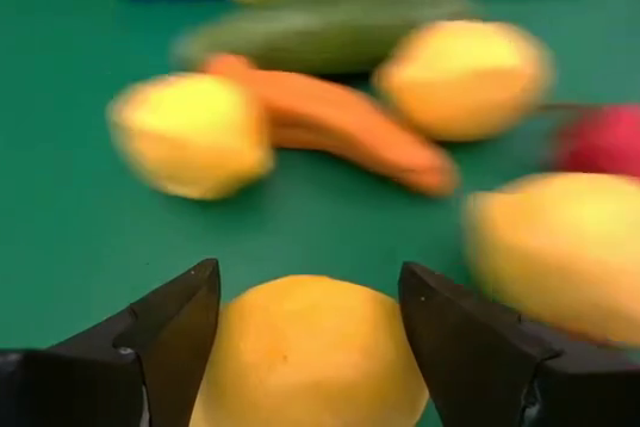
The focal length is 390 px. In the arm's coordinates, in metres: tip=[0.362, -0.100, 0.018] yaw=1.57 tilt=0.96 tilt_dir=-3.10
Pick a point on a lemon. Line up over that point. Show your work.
Lemon: at (308, 353)
Where the gripper would land: (302, 283)
Gap right in the picture ~ 0.000 m
Gap up in the picture ~ -0.021 m
Picture right, in the arm's axes = (cos(yaw), sin(yaw)) = (cos(1.57), sin(1.57)) = (0.001, 1.000)
Picture up, in the arm's axes = (-sin(yaw), cos(yaw)) = (-1.000, 0.001)
Move = gap right * picture right + gap up * picture up = 0.000 * (0.001, 1.000) + (-0.021) * (-1.000, 0.001) = (0.021, 0.000) m
Target = tip + move = (0.362, -0.100) + (0.021, 0.000) = (0.383, -0.100) m
Distance to move = sqrt(0.021**2 + 0.000**2) = 0.021 m
Lined up before the move (within 0.02 m)? 0.021 >= 0.02, so no
